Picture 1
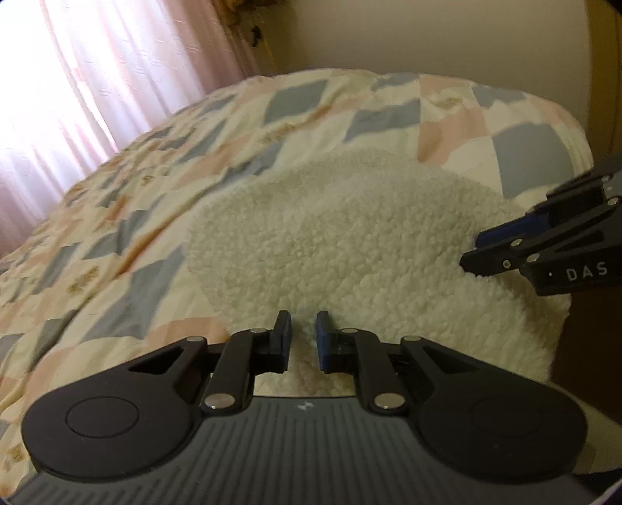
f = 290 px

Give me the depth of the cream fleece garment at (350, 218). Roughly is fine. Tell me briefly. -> About 8 inches from the camera.
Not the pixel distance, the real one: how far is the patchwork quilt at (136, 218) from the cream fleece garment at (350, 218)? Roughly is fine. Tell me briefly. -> Roughly 19 inches.
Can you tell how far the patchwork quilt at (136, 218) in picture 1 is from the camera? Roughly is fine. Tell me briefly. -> About 20 inches from the camera.
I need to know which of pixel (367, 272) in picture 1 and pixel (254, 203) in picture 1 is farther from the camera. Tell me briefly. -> I think pixel (254, 203) in picture 1.
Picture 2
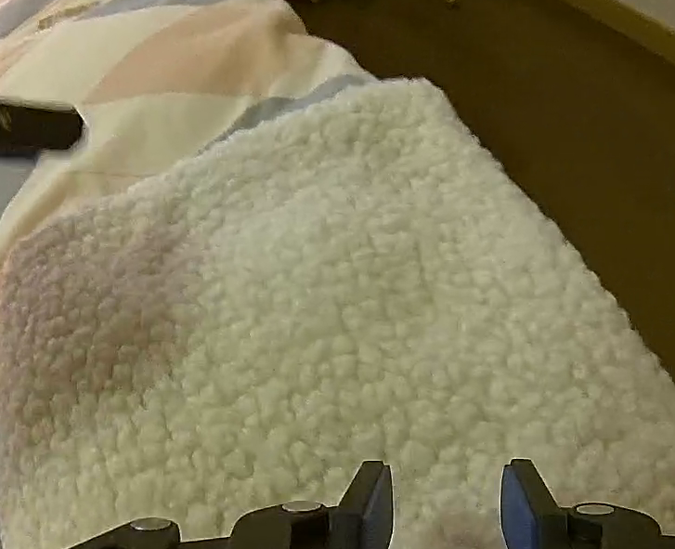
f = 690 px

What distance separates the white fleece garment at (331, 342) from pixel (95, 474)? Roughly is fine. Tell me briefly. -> I'd say 3 inches.
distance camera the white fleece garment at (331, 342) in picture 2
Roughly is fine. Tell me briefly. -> 8 inches.
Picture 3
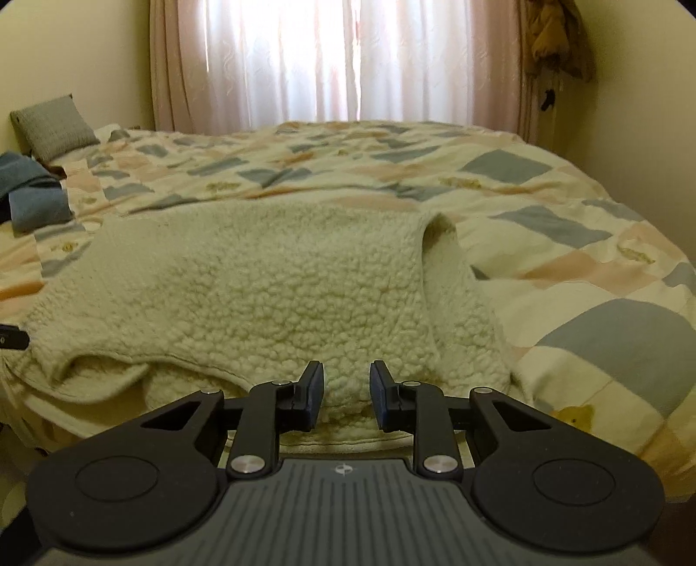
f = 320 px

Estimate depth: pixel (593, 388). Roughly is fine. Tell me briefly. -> Its depth is about 6 inches.
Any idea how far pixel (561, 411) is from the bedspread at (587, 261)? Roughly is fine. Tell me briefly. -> ~10 inches
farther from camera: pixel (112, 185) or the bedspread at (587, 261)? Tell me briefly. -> Pixel (112, 185).
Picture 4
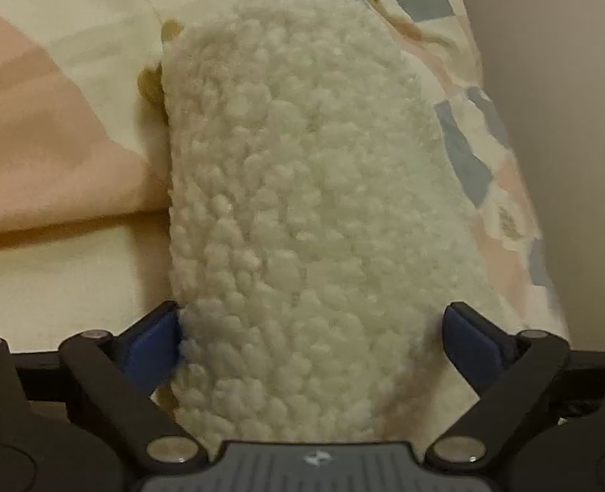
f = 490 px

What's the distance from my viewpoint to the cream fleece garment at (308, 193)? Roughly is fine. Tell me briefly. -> Somewhere near 5 inches.
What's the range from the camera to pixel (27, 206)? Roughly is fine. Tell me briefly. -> The depth is 5 inches.
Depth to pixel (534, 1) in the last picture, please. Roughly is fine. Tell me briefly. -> Its depth is about 57 inches.
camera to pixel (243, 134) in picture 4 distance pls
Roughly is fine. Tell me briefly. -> Roughly 5 inches from the viewpoint.
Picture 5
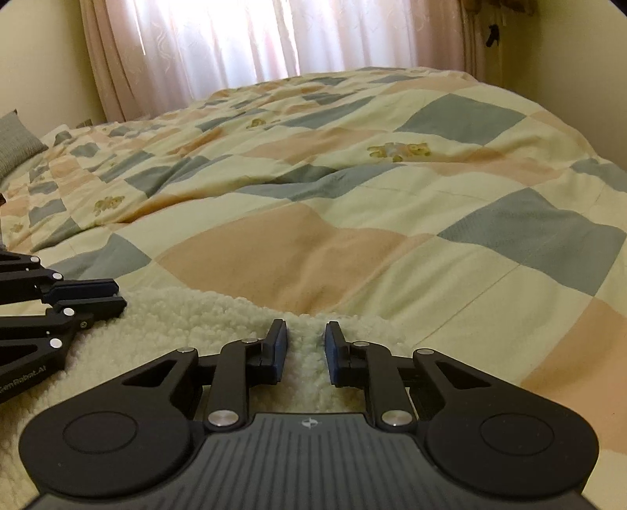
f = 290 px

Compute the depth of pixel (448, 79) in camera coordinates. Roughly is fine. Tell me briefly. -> I'd say 17 inches.
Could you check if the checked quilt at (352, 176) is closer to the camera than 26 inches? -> Yes
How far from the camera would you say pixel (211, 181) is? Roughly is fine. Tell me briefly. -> Close to 15 inches.
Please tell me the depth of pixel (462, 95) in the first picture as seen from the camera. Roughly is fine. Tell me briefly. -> The depth is 18 inches.
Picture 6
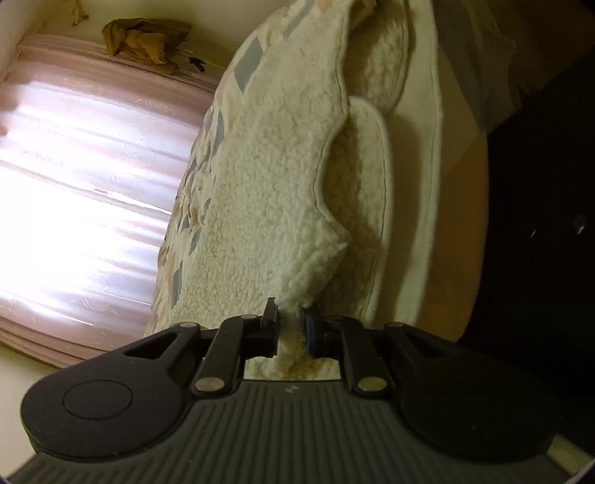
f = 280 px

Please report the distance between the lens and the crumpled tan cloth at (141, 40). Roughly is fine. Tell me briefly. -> About 54 inches.
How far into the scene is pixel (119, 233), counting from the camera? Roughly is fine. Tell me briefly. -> 68 inches or so.
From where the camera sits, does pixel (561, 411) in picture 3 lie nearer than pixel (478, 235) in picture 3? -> Yes
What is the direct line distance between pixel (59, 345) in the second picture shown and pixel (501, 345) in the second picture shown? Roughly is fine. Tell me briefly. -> Close to 6 inches.
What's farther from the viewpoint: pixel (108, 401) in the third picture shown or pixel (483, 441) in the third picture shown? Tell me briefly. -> Pixel (108, 401) in the third picture shown is deeper.
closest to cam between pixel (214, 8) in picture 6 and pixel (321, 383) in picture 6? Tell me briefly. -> Looks like pixel (321, 383) in picture 6.
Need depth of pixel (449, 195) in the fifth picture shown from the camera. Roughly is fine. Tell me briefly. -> Approximately 10 inches.
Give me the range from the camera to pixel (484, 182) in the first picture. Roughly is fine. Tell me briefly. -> It's about 10 inches away.
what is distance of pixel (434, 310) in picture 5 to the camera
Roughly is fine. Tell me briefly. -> Somewhere near 6 inches.
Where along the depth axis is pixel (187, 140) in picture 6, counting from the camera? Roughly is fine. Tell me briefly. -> That's 76 inches.
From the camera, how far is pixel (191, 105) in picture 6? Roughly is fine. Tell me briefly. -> Around 76 inches.
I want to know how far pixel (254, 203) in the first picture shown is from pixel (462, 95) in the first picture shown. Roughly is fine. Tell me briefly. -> 20 inches
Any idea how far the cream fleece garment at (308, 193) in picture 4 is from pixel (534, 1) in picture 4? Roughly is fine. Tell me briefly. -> Roughly 70 inches in a straight line.
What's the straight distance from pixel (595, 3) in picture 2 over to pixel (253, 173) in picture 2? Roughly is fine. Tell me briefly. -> It's about 55 inches.
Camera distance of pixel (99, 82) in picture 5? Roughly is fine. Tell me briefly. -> 54 inches or so.
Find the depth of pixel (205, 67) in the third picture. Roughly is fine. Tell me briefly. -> Roughly 63 inches from the viewpoint.
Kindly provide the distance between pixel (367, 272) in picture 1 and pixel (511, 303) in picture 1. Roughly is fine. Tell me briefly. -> roughly 4 inches
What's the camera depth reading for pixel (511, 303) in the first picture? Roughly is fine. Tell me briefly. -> Looks like 5 inches.
